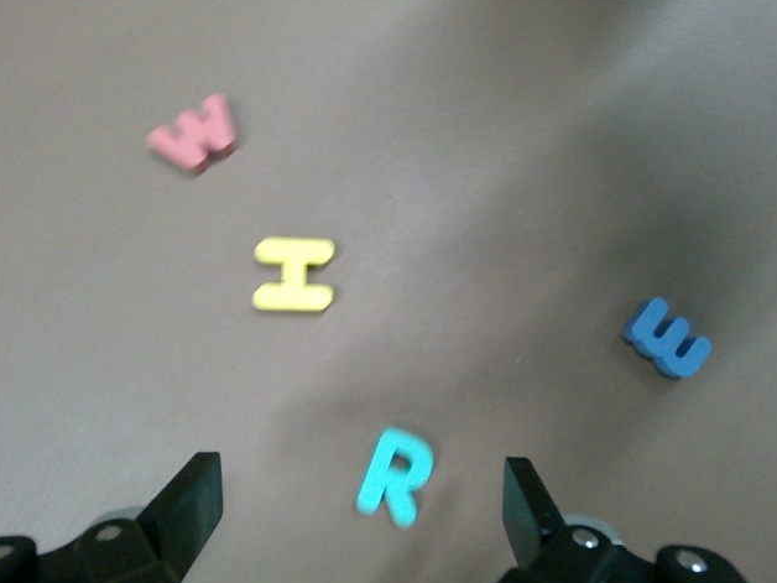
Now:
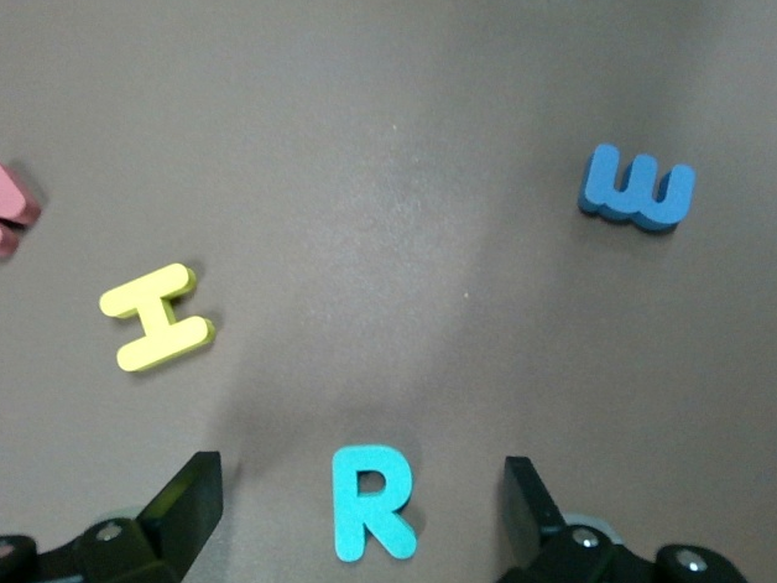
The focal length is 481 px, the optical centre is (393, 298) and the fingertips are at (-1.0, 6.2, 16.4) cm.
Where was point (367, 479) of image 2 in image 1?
[396, 458]
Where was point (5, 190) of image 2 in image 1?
[225, 126]
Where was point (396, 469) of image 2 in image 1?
[423, 460]
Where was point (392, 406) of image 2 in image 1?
[435, 413]
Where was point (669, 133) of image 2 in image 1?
[707, 310]
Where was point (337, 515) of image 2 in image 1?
[368, 475]
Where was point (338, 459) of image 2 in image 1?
[384, 437]
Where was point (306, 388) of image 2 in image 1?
[378, 373]
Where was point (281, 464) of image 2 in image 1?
[341, 423]
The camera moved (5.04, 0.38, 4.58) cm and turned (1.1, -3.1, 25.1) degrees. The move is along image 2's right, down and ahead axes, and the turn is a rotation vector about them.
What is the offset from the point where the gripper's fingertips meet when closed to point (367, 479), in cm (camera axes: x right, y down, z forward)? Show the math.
Match in image 1: (396, 458)
Lens distortion: small
Without the rotation = (396, 458) rotated by (-1.1, 3.1, -25.1) degrees = (492, 447)
Disparity in x = 492 - 367 = 125 px
Pixels from centre = 492 - 393 = 99 px
Depth = (focal length · move right - pixels from centre · move ahead) / disparity = (481 · 5.04 - 99 · 4.58) / 125 = (2424.24 - 453.42) / 125 = 1970.82 / 125 = 15.8 cm
Right of the camera = (x - centre x) · depth / focal length = (367 - 393) · 15.8 / 481 = -0.9 cm
Down from the camera = (y - centre y) · depth / focal length = (479 - 298) · 15.8 / 481 = 5.9 cm
From the fingertips = (right, down, depth) - fingertips = (-0.9, 5.9, 15.8) - (-1.0, 6.2, 16.4) = (0.1, -0.3, -0.6) cm
If I closed now, would that point be between the fingertips? yes
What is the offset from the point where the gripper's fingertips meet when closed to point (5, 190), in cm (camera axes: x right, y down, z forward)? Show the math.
Match in image 1: (225, 126)
Lens distortion: small
Without the rotation = (225, 126) rotated by (-1.1, 3.1, -25.1) degrees = (200, 219)
Disparity in x = 200 - 5 = 195 px
Pixels from centre = 200 - 393 = -193 px
Depth = (focal length · move right - pixels from centre · move ahead) / disparity = (481 · 5.04 - (-193) · 4.58) / 195 = (2424.24 - (-883.94)) / 195 = 3308.18 / 195 = 17.0 cm
Right of the camera ≈ -13.9 cm
Down from the camera ≈ -3.9 cm
From the fingertips = (right, down, depth) - fingertips = (-13.9, -3.9, 17.0) - (-1.0, 6.2, 16.4) = (-12.9, -10.1, 0.6) cm
If I closed now, would that point be between the fingertips? no
